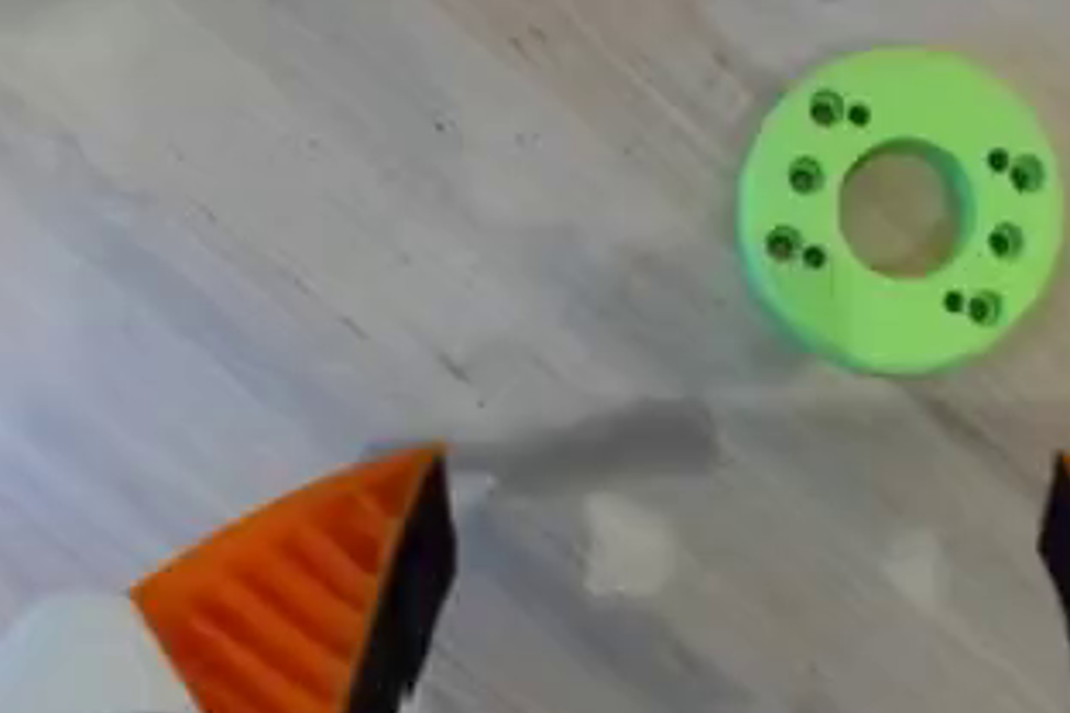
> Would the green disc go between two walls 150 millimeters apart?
yes
